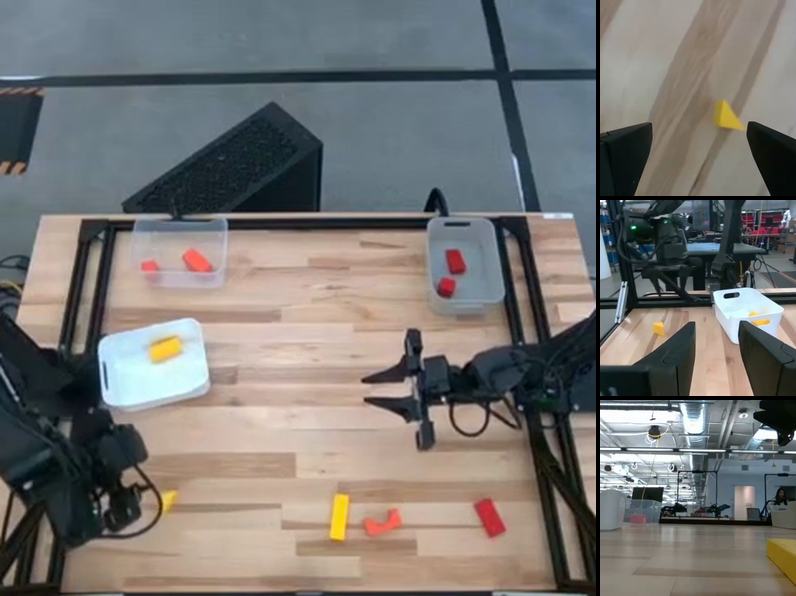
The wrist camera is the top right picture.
In order to align with the wedge near <728, 115>, should the arm translate left or right? Format: JSON
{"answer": "right"}

Moving forward 6 cm along where it's aimed, does the hand stay short of the wedge near <728, 115>? Format: JSON
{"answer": true}

